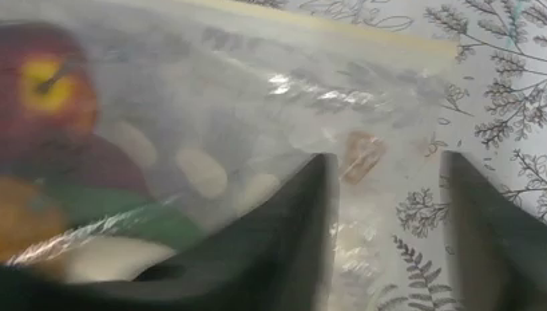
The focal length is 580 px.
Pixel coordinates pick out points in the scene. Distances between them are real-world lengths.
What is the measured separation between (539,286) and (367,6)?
271mm

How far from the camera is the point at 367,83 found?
30.7 cm

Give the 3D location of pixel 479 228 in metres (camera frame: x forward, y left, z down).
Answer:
(0.092, -0.034, 0.012)

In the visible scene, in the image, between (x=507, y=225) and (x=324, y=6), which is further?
(x=324, y=6)

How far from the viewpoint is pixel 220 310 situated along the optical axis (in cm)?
6.1

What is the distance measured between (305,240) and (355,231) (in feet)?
0.669

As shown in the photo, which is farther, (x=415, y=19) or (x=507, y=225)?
(x=415, y=19)

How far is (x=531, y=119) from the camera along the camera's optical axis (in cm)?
28.6

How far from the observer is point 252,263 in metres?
0.082

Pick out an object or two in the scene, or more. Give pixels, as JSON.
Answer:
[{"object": "zipper", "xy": [220, 14]}, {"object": "zip-top bag", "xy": [220, 102]}]

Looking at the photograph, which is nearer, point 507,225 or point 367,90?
point 507,225

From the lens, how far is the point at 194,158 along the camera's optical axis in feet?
0.942

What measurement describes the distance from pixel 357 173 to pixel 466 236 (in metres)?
0.201

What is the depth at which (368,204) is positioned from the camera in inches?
12.08

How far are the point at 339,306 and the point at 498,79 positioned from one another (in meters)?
0.145

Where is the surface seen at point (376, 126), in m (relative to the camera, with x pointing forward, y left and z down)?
(0.308, -0.056, -0.015)

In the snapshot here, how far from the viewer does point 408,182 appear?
302 mm

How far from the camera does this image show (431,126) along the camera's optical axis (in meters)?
0.300
